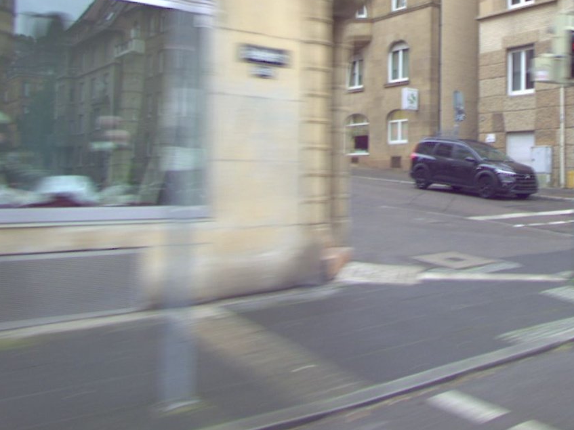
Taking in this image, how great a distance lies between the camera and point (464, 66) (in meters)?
29.5

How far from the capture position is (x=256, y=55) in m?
6.58

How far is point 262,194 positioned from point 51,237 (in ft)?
6.25

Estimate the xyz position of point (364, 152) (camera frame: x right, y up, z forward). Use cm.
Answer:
(387, 295, 3295)

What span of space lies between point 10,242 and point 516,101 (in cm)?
2191

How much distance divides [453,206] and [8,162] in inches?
495

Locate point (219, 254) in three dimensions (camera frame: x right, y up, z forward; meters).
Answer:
(-0.60, -0.35, 6.53)

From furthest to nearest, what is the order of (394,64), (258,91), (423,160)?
(394,64), (423,160), (258,91)

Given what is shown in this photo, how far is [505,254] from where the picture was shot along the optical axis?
873 centimetres

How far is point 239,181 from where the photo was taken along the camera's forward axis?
660 cm

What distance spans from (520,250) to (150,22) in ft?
18.8

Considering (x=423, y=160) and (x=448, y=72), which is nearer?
(x=423, y=160)

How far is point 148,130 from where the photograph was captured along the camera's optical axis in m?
6.72

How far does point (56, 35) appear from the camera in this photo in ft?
20.2

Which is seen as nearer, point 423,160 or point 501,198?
point 501,198

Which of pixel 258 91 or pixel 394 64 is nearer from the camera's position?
pixel 258 91

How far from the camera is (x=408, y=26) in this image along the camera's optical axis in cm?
2960

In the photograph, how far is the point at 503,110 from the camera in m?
24.9

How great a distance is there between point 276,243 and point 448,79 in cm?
2402

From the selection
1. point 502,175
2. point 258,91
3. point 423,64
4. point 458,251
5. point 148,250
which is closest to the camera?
point 148,250

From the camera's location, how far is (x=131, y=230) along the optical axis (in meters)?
6.10

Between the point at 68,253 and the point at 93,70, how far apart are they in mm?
1636

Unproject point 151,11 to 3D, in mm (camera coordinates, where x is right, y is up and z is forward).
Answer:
(-1257, 1858, 6502)
